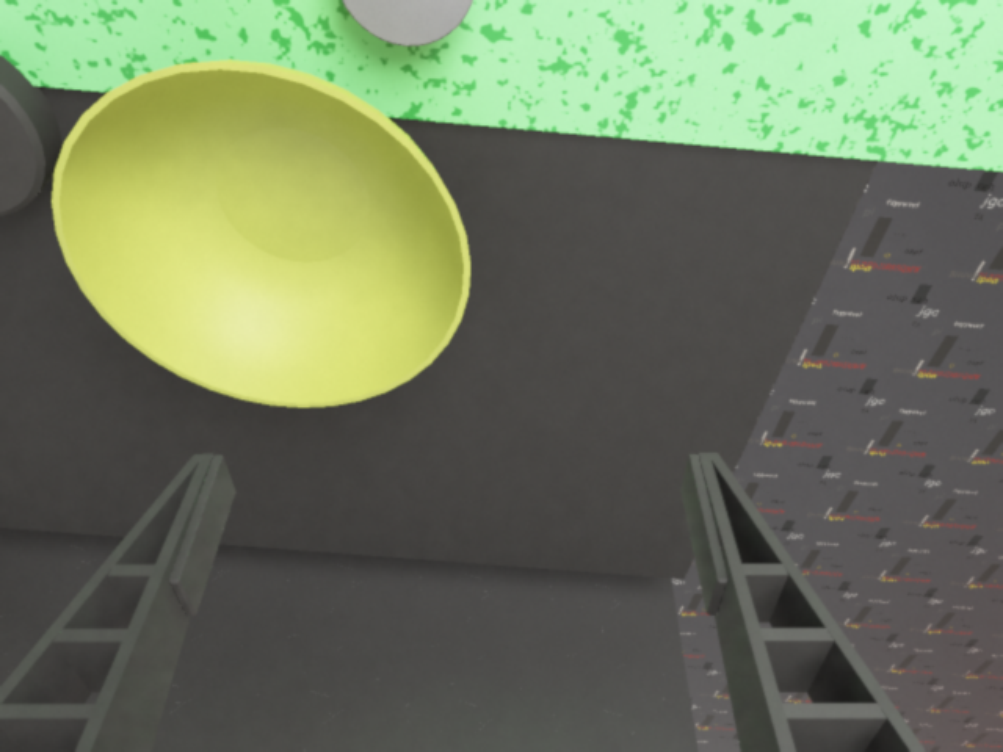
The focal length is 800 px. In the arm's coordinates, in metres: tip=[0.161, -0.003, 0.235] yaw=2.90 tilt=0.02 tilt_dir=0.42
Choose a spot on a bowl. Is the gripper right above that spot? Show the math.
Bowl: at (262, 232)
Spot straight below the gripper: (493, 8)
Gap right in the picture ≈ -0.126 m
Gap up in the picture ≈ -0.113 m
Picture right, in the arm's axes = (cos(yaw), sin(yaw)) = (cos(2.90), sin(2.90)) = (-0.971, 0.239)
Picture up, in the arm's axes = (-sin(yaw), cos(yaw)) = (-0.239, -0.971)
Move = gap right × picture right + gap up × picture up = -0.126 × (-0.971, 0.239) + (-0.113) × (-0.239, -0.971) = (0.149, 0.080) m
New position = tip + move = (0.161, -0.003) + (0.149, 0.080) = (0.310, 0.077) m
Distance to move = √(0.149² + 0.080²) = 0.169 m
Lined up (within 0.02 m)? 0.169 ≥ 0.02, so no
